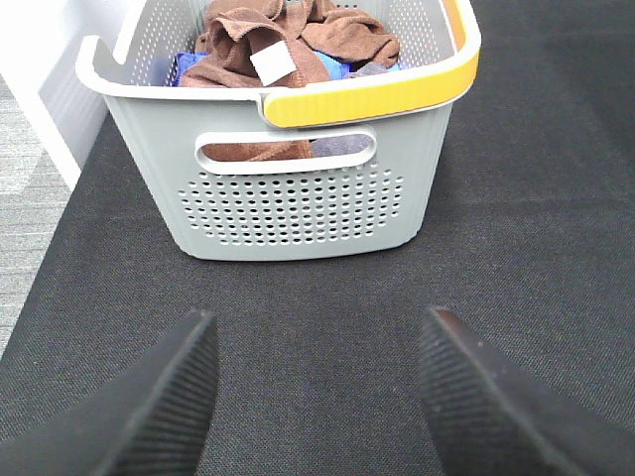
### To center the reddish-brown towel at <260, 45> on the gripper's axis, what sideways and vertical motion is required?
Roughly 0.042 m to the left and 0.060 m up.

### Estimate depth: the reddish-brown towel at <260, 45>.
It's 0.419 m away.

